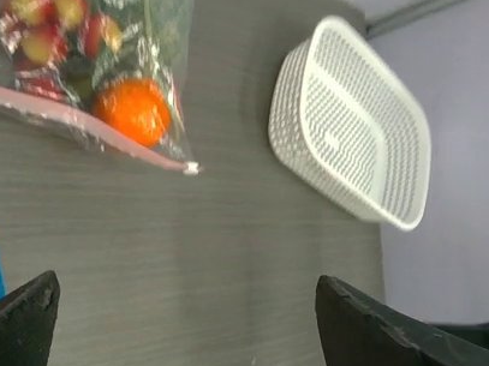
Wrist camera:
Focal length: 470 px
In an upside-down mirrored copy of this picture, flipped only top to bottom, which half holds the orange ball: left or right? Format: JSON
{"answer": "left"}
If you read the photo like a line of Hebrew text, does the orange ball come after or before the middle? Format: JSON
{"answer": "after"}
